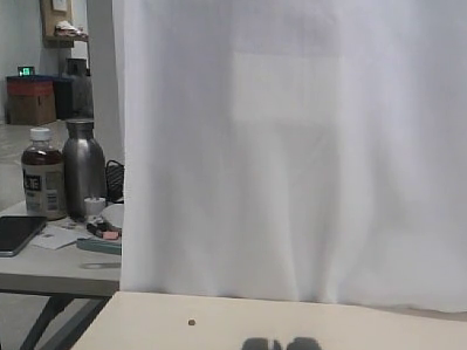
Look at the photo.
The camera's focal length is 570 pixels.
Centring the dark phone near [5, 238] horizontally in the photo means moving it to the right.
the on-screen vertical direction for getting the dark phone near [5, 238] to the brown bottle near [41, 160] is up
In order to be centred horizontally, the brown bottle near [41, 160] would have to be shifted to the right.
